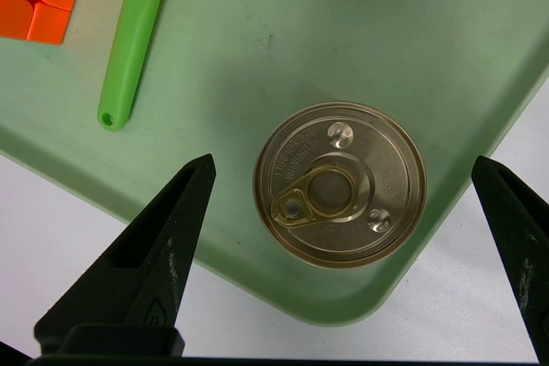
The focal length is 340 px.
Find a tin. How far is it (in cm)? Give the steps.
Position in the image: (339, 173)
Endpoints: (253, 185), (426, 185)
Size in pixels = 426 - 253 = 173 px
True size: about 6.8 cm
Depth = focal length * true size / size in pixels = 340 * 6.8 / 173 = 13.4 cm
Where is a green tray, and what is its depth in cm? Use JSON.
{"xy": [442, 58], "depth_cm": 15.4}
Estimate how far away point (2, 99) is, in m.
0.176
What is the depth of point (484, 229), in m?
0.171
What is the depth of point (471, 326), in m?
0.183
